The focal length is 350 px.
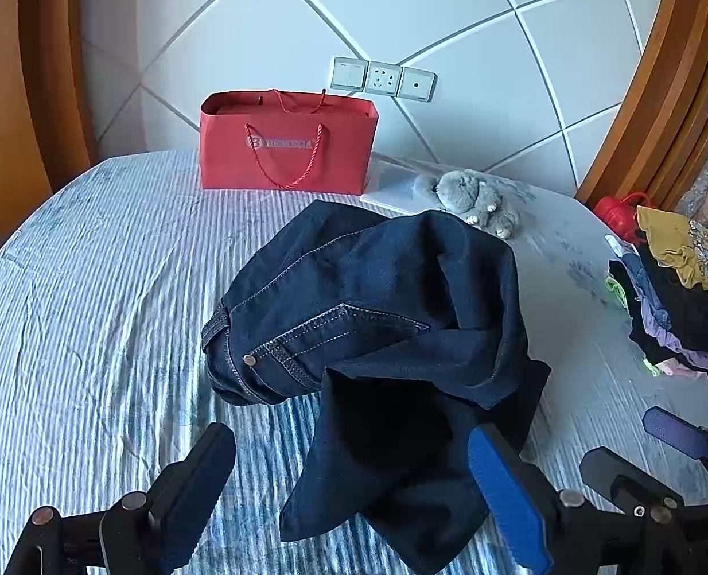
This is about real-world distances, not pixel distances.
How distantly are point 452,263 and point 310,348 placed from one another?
0.372ft

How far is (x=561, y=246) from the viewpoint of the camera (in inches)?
23.21

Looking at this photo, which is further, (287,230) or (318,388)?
(287,230)

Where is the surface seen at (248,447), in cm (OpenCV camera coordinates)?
(-9.2, 13.8, 27.5)

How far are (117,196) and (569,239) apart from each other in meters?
0.848

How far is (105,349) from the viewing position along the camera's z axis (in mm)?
310

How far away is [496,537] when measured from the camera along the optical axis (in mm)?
243

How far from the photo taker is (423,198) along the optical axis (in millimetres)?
589

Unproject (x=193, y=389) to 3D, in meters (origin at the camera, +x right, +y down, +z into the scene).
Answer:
(-0.153, 0.094, 0.301)

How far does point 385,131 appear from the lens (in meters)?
0.839

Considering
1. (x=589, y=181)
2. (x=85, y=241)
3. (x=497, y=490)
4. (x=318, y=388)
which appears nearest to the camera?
(x=497, y=490)

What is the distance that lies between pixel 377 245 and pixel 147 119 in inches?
31.78

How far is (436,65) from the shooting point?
0.715m

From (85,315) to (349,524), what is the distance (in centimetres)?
37.3

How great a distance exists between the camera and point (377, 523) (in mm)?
229

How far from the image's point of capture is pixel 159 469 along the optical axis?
243 mm

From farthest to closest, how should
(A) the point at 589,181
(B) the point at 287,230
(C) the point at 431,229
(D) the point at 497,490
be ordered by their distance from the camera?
(A) the point at 589,181 > (B) the point at 287,230 > (C) the point at 431,229 > (D) the point at 497,490

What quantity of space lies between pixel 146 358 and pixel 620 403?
1.934 feet

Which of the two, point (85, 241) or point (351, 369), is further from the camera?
point (85, 241)

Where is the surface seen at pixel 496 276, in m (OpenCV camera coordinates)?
(0.093, -0.009, 0.218)

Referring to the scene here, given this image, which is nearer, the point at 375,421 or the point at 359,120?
the point at 375,421

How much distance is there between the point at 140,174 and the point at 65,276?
0.266 metres

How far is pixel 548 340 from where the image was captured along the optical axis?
0.417 meters
